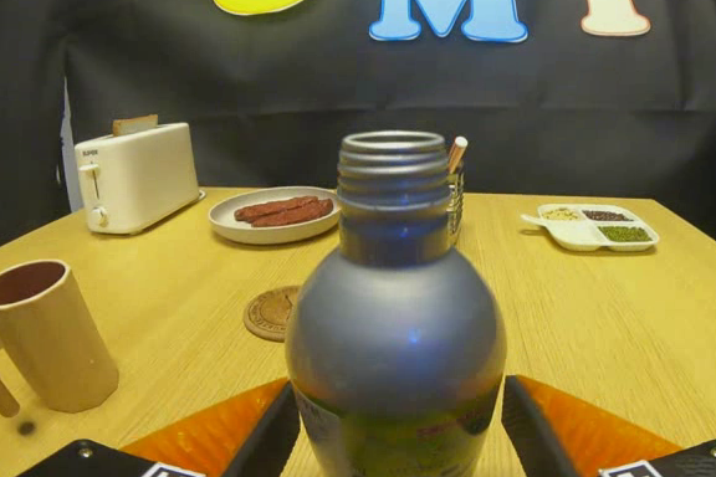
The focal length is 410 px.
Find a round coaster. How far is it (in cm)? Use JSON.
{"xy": [269, 313], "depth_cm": 30.9}
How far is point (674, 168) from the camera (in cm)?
66.8
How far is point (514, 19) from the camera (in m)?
0.670
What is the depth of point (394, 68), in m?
0.736
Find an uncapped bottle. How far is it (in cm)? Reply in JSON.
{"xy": [397, 347], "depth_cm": 8.8}
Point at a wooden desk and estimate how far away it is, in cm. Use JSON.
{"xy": [695, 347], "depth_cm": 24.0}
